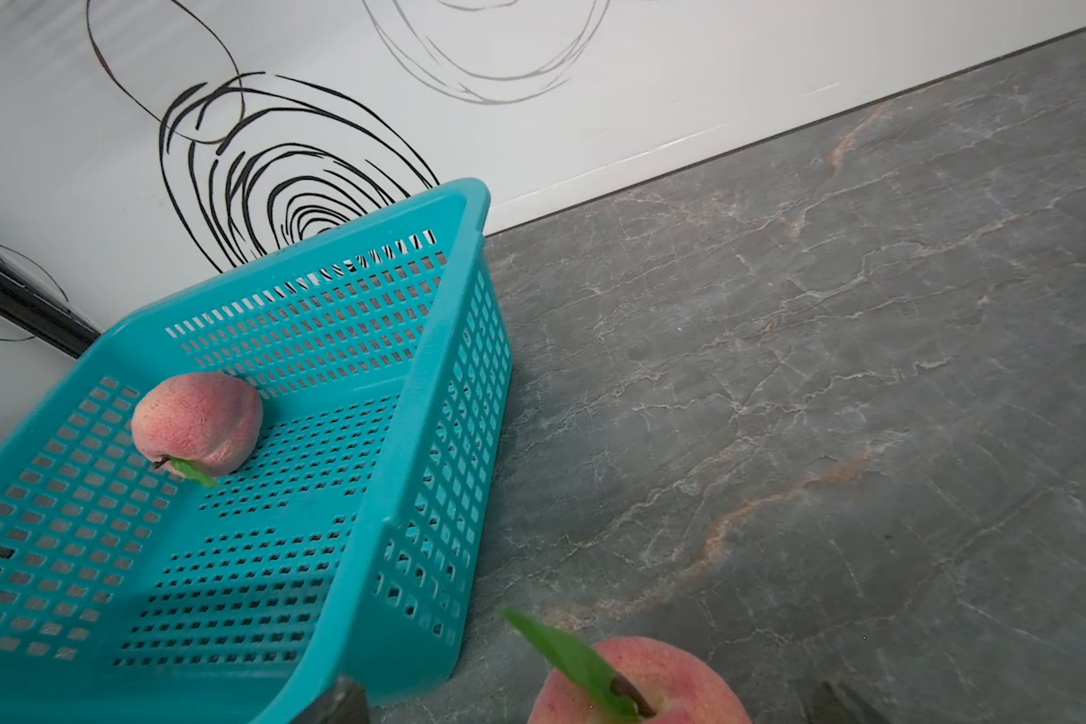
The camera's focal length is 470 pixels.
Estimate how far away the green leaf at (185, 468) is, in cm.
31.6
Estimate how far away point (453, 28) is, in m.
0.37
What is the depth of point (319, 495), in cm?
31.6
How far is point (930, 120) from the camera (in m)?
0.31
